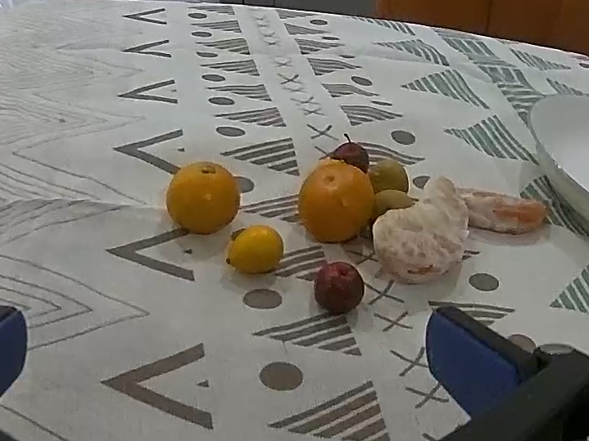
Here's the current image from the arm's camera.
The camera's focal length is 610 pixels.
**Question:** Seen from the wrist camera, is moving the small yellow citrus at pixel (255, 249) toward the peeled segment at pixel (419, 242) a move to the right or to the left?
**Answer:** right

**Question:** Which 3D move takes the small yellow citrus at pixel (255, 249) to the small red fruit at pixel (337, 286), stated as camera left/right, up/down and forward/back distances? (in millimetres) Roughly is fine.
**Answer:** right 39; down 16; back 16

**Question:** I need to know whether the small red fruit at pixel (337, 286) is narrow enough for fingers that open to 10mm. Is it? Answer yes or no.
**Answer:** no

